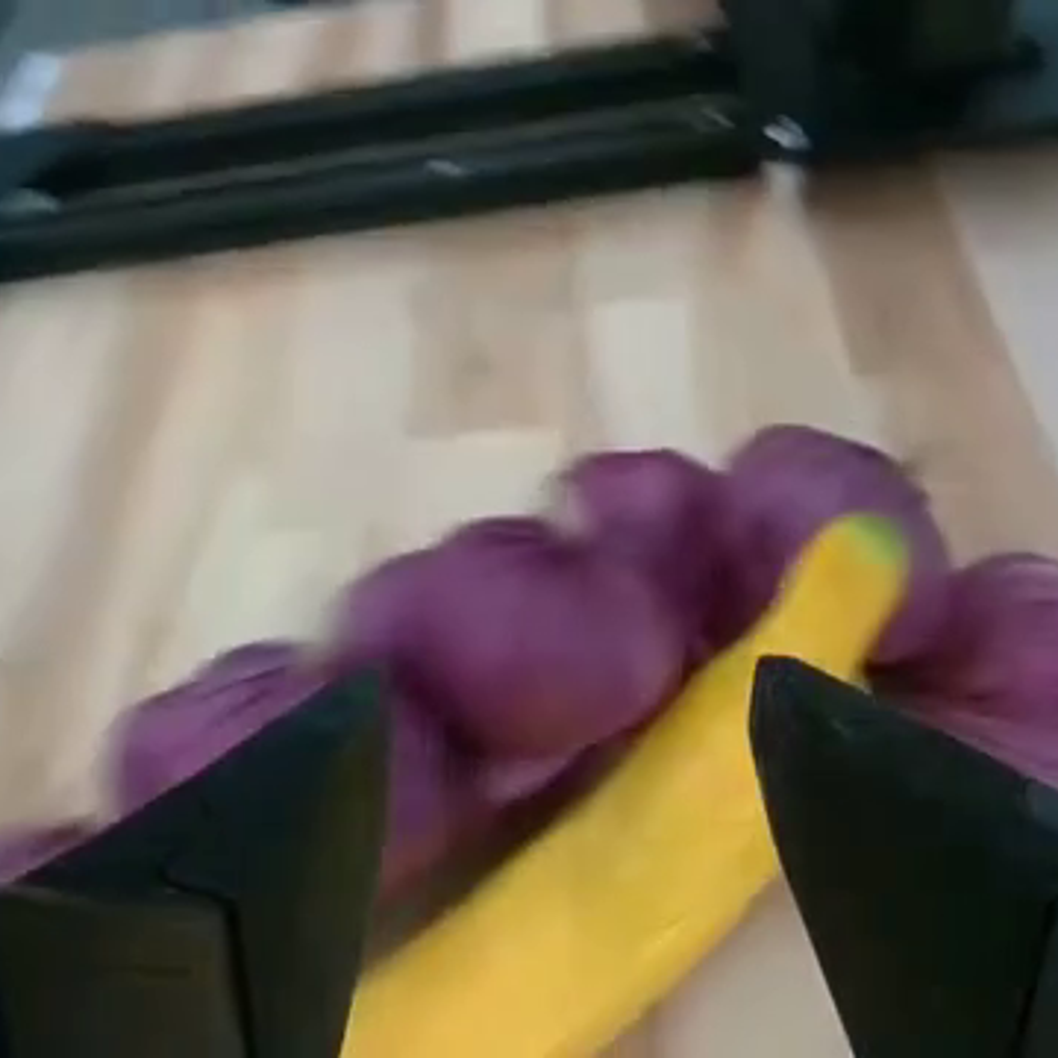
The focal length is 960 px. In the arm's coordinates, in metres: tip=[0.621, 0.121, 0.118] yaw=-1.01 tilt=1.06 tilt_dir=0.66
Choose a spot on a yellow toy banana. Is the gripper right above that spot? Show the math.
Yellow toy banana: at (650, 824)
Going straight down, the gripper lands at: (624, 933)
Offset right in the image ≈ 0.008 m
Offset up in the image ≈ 0.016 m
Image right, in the arm's axes = (cos(yaw), sin(yaw)) = (cos(-1.01), sin(-1.01)) = (0.532, -0.847)
Image up, in the arm's axes = (-sin(yaw), cos(yaw)) = (0.847, 0.532)
Move = offset right × image right + offset up × image up = 0.008 × (0.532, -0.847) + 0.016 × (0.847, 0.532) = (0.018, 0.002) m
Goal = tip + move = (0.621, 0.121) + (0.018, 0.002) = (0.639, 0.123) m
Distance to move = √(0.018² + 0.002²) = 0.018 m
Lined up (within 0.02 m)? 0.018 < 0.02, so yes
